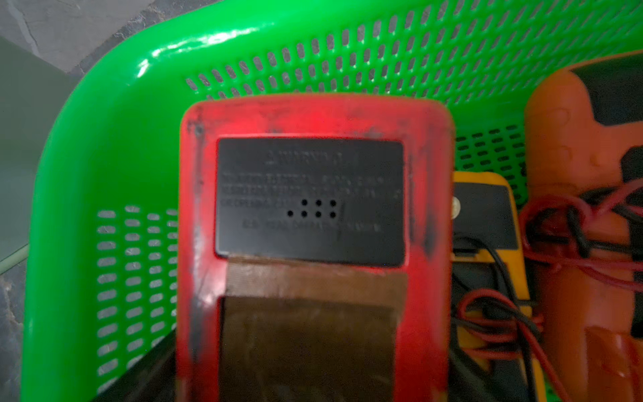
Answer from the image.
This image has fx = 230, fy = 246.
pixel (565, 110) distance from the red multimeter at (313, 209) (mm)	142
the red multimeter at (313, 209) z-depth (mm)	56
depth reading for the yellow meter at (483, 205) (mm)	126
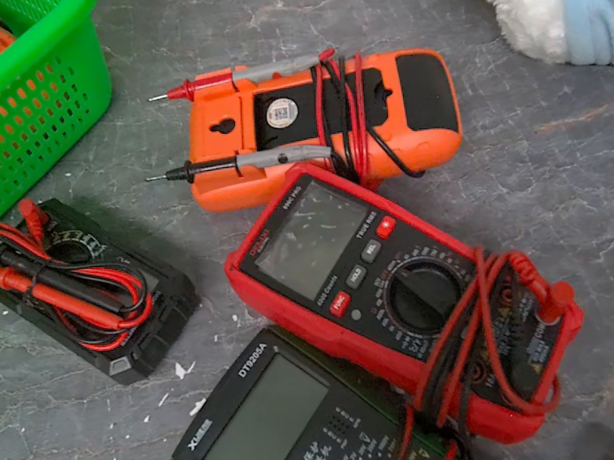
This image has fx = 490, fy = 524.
pixel (254, 100) distance from pixel (533, 150) (mm)	187
pixel (340, 166) z-depth (mm)	298
depth reading for pixel (533, 150) (mm)	326
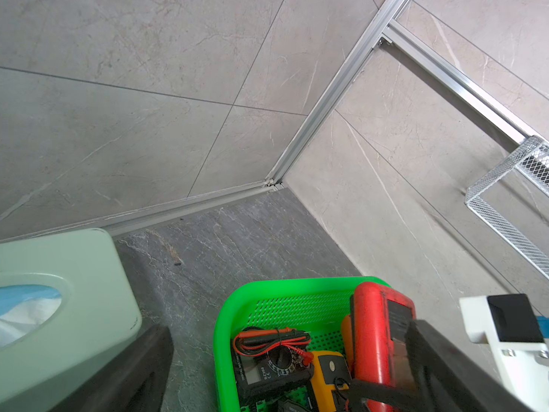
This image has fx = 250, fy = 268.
pixel (279, 346) distance from the black multimeter at (264, 366) (mm)	27
the black multimeter at (264, 366) z-depth (mm)	308
depth reading for pixel (205, 392) (mm)	305
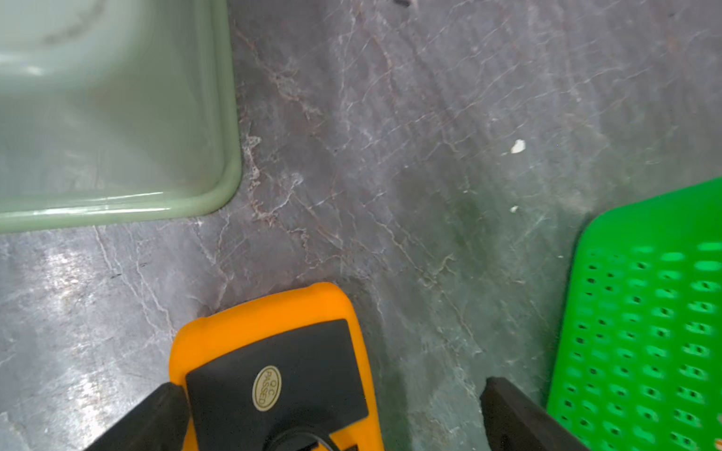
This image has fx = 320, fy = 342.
pixel (428, 389) distance from the yellow multimeter at (275, 340) (mm)	93
the basket at (665, 325) z-depth (mm)	138
depth reading for pixel (147, 113) (mm)	54
